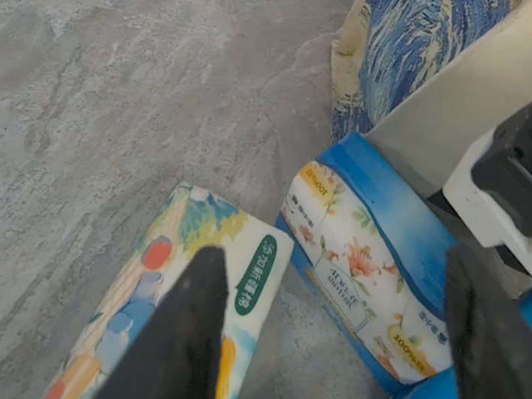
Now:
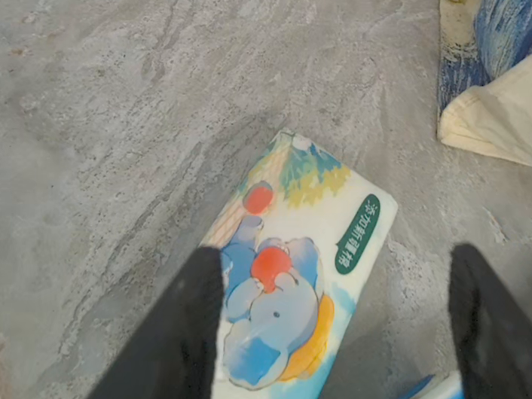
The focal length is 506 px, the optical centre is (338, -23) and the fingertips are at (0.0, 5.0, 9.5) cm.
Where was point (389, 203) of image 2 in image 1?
[285, 242]
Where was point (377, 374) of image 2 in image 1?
out of view
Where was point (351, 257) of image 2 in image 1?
[250, 298]
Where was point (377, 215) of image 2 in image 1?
[274, 255]
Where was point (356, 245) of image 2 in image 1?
[254, 286]
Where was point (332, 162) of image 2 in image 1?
[230, 209]
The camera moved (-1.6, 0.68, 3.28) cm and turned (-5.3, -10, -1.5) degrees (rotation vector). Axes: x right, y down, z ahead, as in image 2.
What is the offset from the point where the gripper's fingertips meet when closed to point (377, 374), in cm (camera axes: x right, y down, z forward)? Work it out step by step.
Same point in image 1: out of view, so can't triangulate
Estimated depth: about 30.1 cm
Right of the camera: about 2.4 cm
Down from the camera: about 22.1 cm
Offset = (right, down, depth) - fingertips = (2.4, 22.1, 30.1) - (0.0, 5.0, 9.5) = (2.4, 17.1, 20.6) cm
Would the fingertips close on that exact spot? no
